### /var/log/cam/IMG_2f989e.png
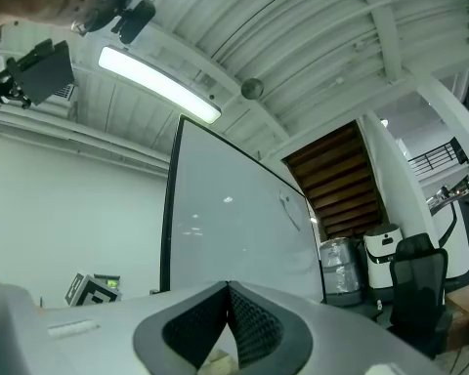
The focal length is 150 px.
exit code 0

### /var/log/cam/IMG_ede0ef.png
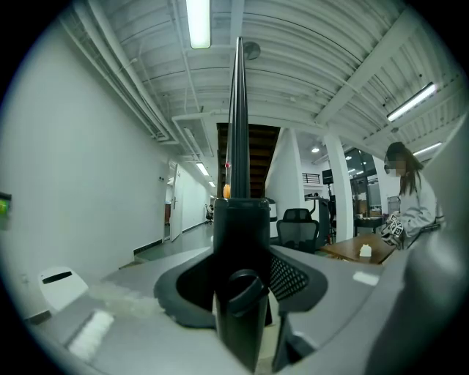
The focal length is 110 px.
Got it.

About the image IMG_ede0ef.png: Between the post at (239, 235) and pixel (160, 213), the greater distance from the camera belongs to pixel (160, 213).
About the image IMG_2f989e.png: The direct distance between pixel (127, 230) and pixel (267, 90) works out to 2.42 m.
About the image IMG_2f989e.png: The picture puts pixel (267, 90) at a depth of 1.58 m.
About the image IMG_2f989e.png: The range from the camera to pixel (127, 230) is 1.60 m.
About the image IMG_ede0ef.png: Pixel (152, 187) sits 2.09 m from the camera.
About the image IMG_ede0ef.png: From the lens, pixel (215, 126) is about 1.91 m away.
